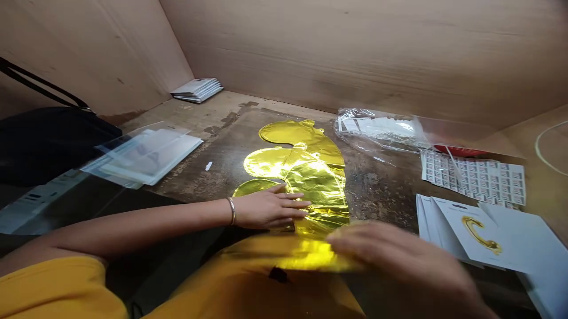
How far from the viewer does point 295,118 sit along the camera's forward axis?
52.6 cm

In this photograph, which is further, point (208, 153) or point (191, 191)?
point (208, 153)

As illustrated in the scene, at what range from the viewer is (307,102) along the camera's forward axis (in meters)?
0.58

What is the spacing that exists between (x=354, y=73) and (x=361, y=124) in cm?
21.9

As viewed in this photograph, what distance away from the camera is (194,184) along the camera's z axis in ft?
1.11

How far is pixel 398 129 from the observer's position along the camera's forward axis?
0.48 metres

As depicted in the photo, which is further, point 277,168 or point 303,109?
point 303,109

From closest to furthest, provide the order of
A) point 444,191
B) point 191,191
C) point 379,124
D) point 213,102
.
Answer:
point 191,191 → point 444,191 → point 379,124 → point 213,102

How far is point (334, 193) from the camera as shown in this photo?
0.34 meters

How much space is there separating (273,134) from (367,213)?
377mm

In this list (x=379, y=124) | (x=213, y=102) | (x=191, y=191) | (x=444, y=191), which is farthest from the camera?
(x=213, y=102)

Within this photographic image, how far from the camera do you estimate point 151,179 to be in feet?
1.05

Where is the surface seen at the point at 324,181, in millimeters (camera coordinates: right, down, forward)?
(120, 73, 360)

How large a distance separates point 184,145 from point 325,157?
393 mm

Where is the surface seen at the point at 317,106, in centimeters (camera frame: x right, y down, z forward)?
(16.4, -29.0, 58.2)

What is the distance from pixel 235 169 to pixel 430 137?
688mm

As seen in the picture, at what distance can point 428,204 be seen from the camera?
1.119ft

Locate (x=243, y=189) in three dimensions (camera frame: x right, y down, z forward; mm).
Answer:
(-82, 94, 334)

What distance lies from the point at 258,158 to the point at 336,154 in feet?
0.75

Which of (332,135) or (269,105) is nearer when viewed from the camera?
(332,135)

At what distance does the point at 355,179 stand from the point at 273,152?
24.7cm

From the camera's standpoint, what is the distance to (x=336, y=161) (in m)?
0.40

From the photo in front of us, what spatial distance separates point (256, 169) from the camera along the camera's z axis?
14.85 inches
